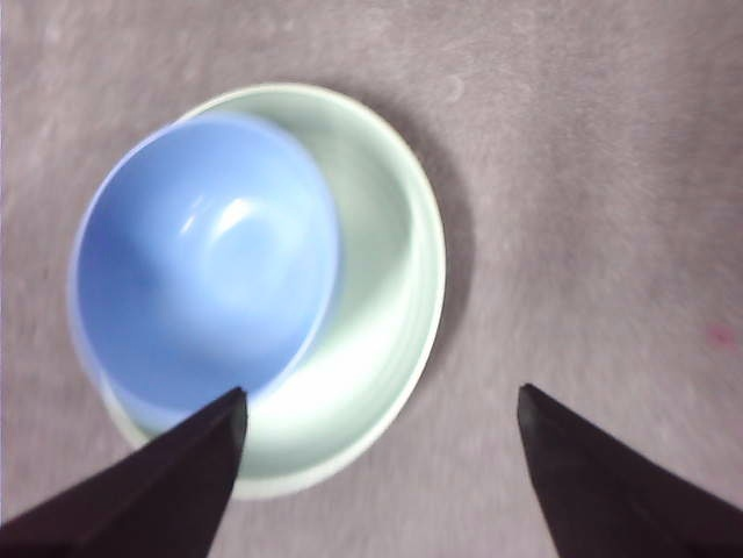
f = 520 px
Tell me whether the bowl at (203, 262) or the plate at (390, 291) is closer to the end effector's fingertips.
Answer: the plate
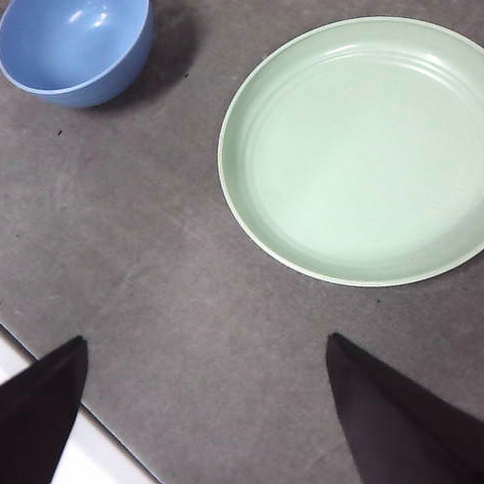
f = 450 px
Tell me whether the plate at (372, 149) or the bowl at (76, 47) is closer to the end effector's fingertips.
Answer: the plate
